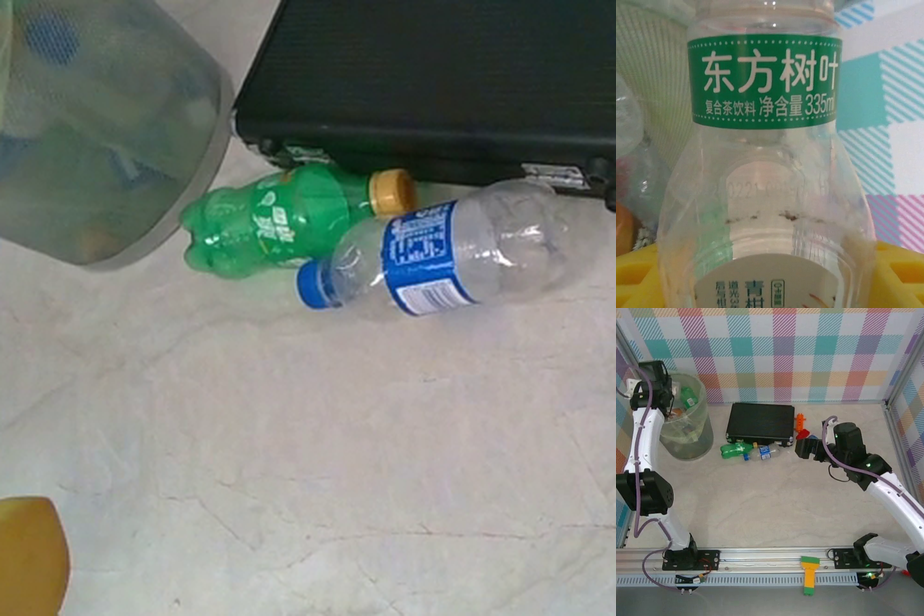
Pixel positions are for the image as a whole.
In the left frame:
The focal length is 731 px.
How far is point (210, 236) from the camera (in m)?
0.463
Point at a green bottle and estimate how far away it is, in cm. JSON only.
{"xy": [273, 219], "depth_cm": 43.3}
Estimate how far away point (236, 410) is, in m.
0.466
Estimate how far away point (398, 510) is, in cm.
38.4
